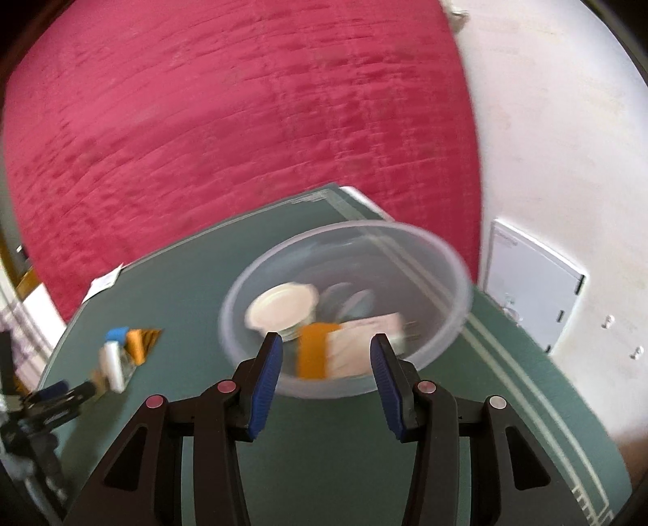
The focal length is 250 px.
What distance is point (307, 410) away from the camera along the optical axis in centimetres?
16.0

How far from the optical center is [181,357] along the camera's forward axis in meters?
0.228

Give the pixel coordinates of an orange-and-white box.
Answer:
[344, 348]

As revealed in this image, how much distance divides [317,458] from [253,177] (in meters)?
0.588

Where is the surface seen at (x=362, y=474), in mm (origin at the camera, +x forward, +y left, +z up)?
(113, -23, -121)

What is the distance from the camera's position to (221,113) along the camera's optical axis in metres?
0.466

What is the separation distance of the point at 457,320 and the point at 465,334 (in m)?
0.039

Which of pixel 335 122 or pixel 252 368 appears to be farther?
pixel 335 122

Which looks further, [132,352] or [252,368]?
[132,352]

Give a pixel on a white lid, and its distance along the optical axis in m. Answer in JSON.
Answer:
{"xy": [282, 306], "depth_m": 0.227}

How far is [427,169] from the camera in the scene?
2.067 ft

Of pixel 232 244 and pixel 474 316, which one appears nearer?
pixel 474 316

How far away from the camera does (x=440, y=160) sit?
624mm

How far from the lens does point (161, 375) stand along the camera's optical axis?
0.690 feet

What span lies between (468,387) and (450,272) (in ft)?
0.336

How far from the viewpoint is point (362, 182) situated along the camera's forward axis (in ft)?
2.036

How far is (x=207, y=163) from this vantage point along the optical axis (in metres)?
0.521

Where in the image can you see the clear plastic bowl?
[446,259]

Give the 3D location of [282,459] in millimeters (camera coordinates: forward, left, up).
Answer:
(130, 27, -122)

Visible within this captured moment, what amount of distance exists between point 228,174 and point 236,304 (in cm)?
44.2
